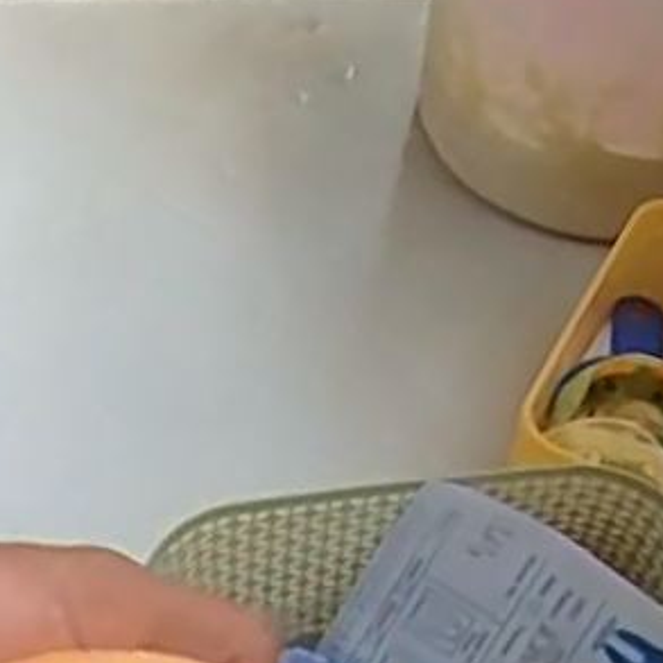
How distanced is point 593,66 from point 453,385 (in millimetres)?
199

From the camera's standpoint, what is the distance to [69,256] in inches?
29.01

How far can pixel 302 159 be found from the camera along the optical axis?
678 millimetres

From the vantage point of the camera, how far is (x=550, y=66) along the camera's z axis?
1.810ft

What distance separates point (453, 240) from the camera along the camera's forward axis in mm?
658

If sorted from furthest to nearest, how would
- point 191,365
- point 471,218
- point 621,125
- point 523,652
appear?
1. point 191,365
2. point 471,218
3. point 621,125
4. point 523,652

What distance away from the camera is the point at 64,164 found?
2.347 ft

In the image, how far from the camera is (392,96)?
658 millimetres

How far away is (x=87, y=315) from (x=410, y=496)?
0.348m

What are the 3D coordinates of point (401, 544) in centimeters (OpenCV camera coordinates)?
(2.1, 6.5, 44.9)

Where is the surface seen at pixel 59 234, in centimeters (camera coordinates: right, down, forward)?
(-13.7, -4.9, 73.5)

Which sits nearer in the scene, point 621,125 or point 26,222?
point 621,125

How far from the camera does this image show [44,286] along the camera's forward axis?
74.9 cm

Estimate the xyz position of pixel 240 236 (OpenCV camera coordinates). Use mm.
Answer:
(-44, -46, 709)

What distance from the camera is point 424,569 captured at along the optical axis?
44.9 cm

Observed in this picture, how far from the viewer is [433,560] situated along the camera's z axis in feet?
1.472

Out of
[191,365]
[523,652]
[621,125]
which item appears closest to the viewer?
[523,652]

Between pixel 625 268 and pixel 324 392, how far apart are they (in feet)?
0.658

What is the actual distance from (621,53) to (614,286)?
9.4 cm

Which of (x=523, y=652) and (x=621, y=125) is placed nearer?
(x=523, y=652)

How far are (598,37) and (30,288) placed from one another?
0.340 m

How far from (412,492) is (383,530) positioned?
0.65 inches
